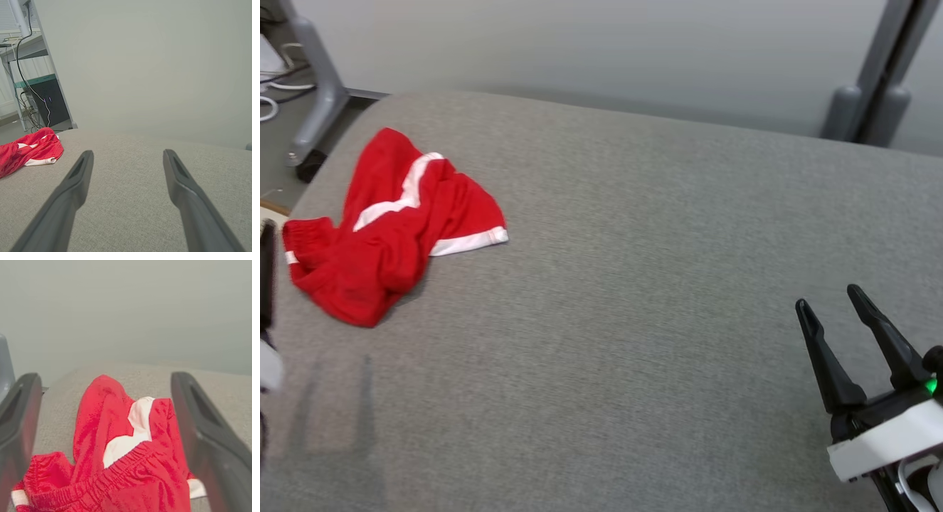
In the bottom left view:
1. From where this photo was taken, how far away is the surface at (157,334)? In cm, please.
About 79.1 cm
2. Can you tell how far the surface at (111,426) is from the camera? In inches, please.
About 13.6 in
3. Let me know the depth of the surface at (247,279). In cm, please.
About 67.2 cm
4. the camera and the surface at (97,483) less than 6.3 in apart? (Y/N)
N
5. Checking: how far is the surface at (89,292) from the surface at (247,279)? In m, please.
About 0.352 m
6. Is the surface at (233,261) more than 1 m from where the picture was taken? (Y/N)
N
